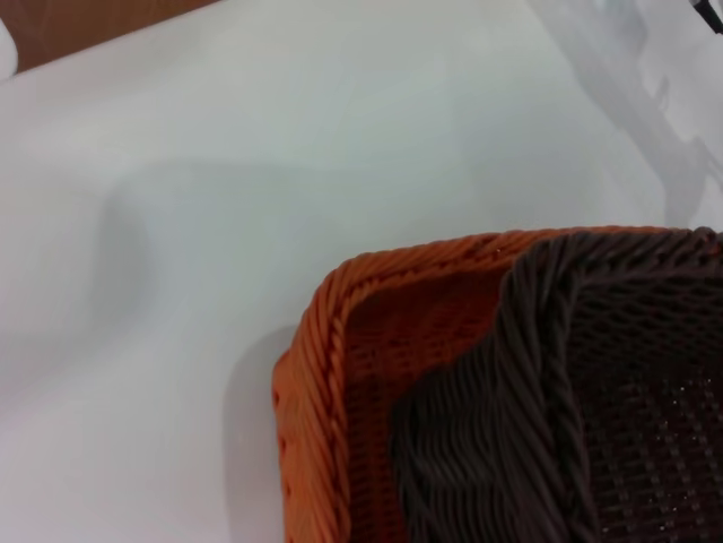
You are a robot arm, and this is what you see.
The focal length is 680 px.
i need the depth for the spot at (435, 125)
(Unit: millimetres)
=> 390mm.
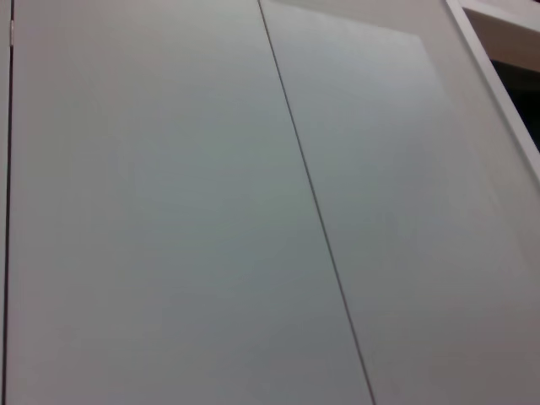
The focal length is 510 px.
i need the depth for the spot at (167, 385)
(Unit: millimetres)
=> 535mm.
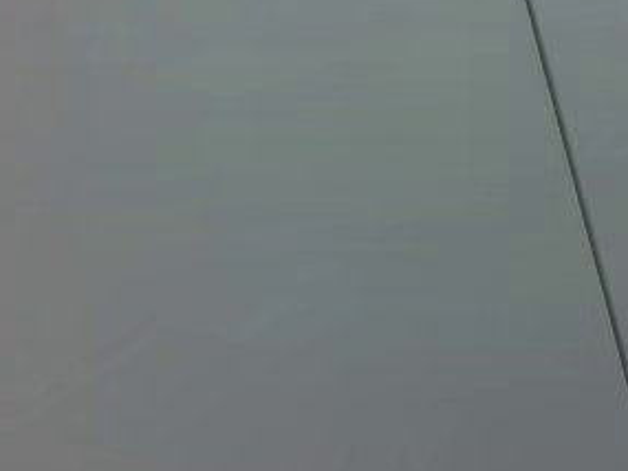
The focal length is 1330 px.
i need the depth for the spot at (547, 236)
(Unit: millimetres)
=> 718mm.
